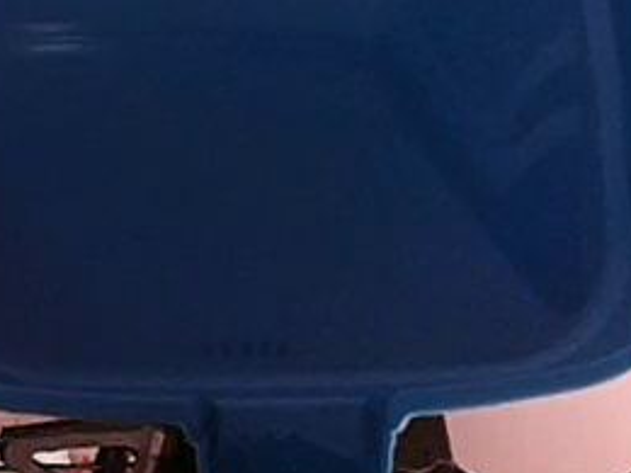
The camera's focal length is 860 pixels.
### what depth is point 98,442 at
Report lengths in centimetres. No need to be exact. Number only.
42

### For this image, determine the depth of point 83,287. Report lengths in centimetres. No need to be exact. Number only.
11

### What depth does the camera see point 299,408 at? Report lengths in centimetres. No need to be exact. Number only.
9

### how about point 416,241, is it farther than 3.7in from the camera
Yes

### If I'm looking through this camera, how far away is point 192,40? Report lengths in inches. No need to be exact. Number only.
5

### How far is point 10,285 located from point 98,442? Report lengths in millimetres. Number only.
334

